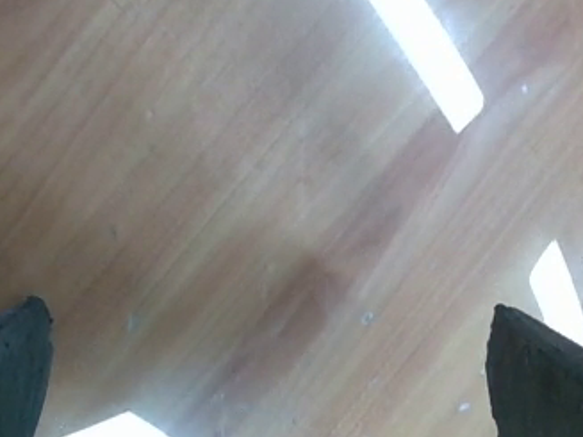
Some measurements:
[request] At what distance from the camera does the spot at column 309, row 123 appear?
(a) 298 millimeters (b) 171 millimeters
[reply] b
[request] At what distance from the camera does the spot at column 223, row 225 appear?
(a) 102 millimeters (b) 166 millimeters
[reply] b
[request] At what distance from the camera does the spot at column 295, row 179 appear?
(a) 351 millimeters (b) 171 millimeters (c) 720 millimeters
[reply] b
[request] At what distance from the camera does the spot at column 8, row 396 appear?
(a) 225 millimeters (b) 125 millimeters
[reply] b
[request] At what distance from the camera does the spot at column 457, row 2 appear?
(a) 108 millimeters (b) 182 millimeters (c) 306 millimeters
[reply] b
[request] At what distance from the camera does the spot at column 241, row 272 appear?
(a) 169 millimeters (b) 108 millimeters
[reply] a
